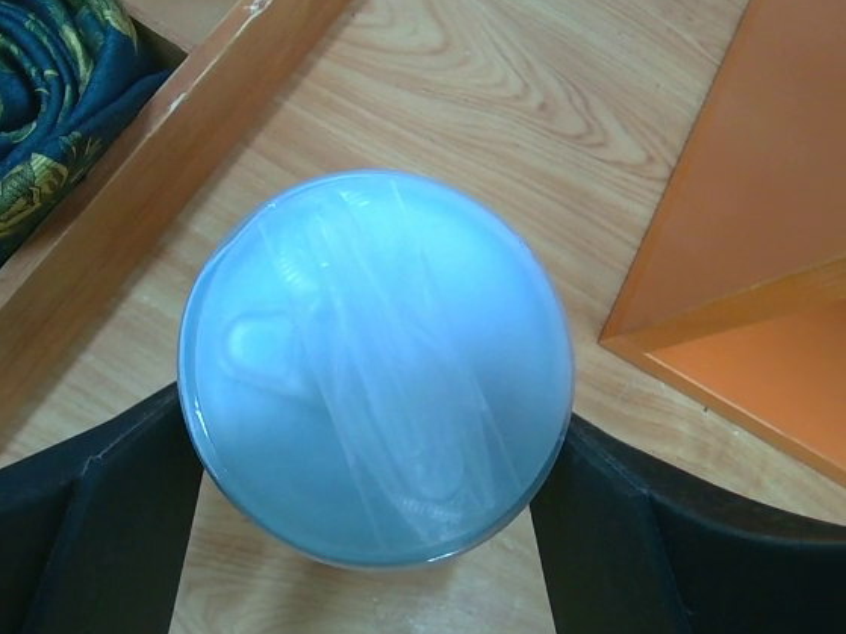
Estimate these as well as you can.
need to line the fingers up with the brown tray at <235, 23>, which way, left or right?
left
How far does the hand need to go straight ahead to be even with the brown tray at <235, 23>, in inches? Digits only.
3.3
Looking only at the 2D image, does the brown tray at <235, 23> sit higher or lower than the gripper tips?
higher
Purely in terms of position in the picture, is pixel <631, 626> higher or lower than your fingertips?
lower
